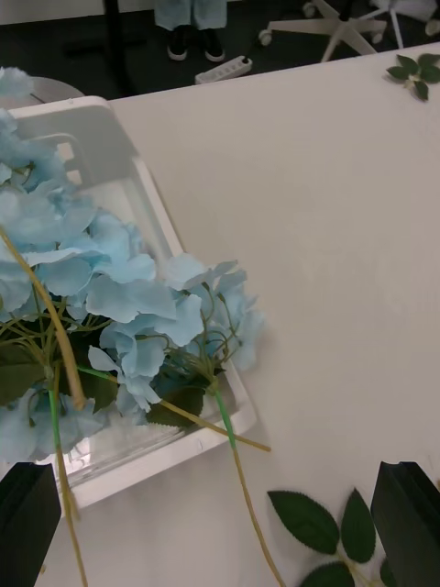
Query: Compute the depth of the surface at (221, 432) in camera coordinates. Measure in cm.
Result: ~25.7 cm
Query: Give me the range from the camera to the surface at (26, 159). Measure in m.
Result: ~0.357 m
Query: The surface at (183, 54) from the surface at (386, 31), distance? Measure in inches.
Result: ~47.7 in
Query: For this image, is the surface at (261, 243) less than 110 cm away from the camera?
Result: yep
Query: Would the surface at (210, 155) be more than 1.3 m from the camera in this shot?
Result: nope
